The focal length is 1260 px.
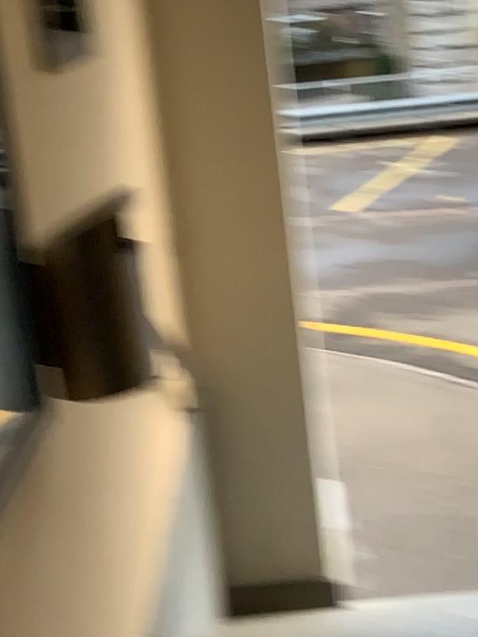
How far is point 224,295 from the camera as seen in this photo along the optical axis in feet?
15.1

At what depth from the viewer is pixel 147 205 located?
4.47 m

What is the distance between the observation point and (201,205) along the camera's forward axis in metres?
4.55

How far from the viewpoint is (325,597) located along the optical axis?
4.87 meters

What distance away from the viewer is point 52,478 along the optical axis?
92.7 inches

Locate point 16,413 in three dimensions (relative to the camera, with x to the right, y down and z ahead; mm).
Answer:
(-338, 143, 2000)

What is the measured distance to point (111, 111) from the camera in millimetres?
4006

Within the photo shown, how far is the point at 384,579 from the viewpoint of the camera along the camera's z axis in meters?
4.86

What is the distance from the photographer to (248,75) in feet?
14.4

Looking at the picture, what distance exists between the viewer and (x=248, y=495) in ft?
15.7
